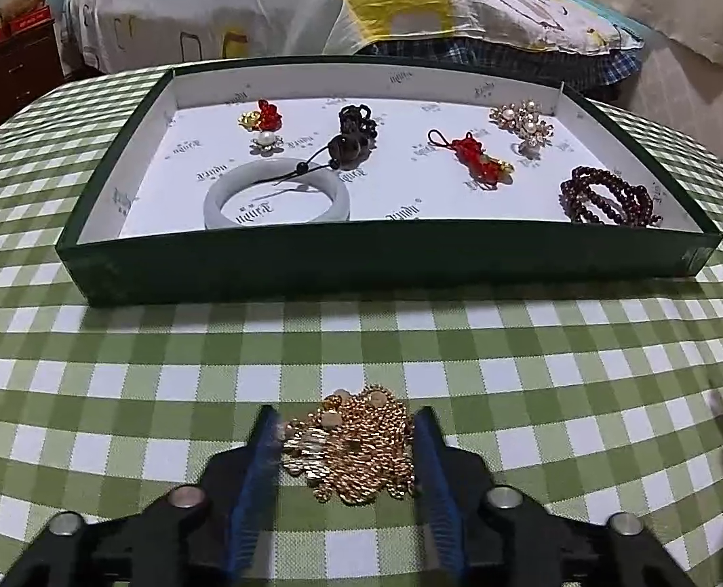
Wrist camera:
What's the distance to the small red-and-gold charm @ 264,117 from the camera position? 25.0 centimeters, roughly.
How much larger is the depth of the bed @ 348,0 than that of the dark green tray @ 388,257? by 26.4 centimeters
From the camera's point of view, is the bench @ 9,392 more than 21 centimeters away? Nope
Hey, which is nearer the camera, the red knot charm @ 475,156 or point 547,368? Point 547,368 is closer to the camera.
From this vantage point, how far off is the pearl brooch @ 524,123? It's roughly 28.0 centimeters from the lens.
Estimate how far point 418,136 lies from the bench @ 9,392 in the physical scene. Straight line: 26.9 centimeters.
i need the depth for point 418,136 Maybe 26.3 centimeters.
Which has the larger distance to the camera, point 159,306 or point 238,127? Point 238,127.
